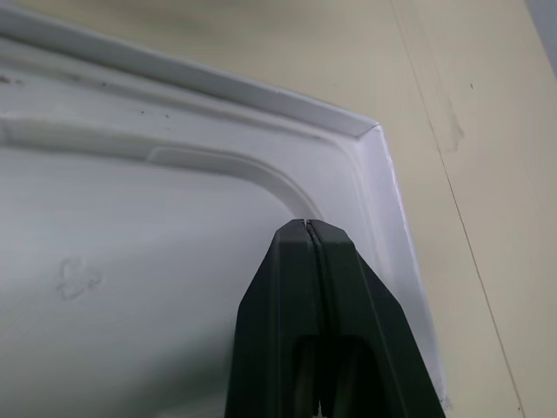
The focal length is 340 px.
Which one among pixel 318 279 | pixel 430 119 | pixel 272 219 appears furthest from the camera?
pixel 430 119

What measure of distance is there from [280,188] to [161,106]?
0.042m

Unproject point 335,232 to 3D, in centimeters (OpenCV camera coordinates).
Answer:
(1.5, 0.6, 8.4)

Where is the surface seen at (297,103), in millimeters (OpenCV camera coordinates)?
(8, -36, 117)

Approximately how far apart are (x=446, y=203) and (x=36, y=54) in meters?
0.178

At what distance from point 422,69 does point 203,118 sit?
6.72 inches

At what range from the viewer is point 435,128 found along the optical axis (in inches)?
7.72

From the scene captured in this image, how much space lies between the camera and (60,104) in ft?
0.256

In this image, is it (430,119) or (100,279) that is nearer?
(100,279)

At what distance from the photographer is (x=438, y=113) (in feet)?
0.670

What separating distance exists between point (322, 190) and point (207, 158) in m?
0.042

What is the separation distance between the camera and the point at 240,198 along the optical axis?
100mm

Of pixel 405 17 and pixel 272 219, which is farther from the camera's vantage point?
pixel 405 17

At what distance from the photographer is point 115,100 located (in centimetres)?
8.5

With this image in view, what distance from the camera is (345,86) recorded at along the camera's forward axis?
6.07 inches

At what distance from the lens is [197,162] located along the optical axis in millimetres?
95

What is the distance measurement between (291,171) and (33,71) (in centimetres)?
7.2

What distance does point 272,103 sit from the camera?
0.370ft

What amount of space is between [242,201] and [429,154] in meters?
0.127

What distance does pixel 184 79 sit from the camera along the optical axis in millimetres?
94

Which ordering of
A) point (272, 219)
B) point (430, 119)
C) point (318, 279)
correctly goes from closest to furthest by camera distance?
1. point (318, 279)
2. point (272, 219)
3. point (430, 119)

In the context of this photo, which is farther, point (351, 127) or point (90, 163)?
point (351, 127)

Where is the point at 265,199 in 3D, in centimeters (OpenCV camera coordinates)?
(-0.3, -0.3, 10.5)
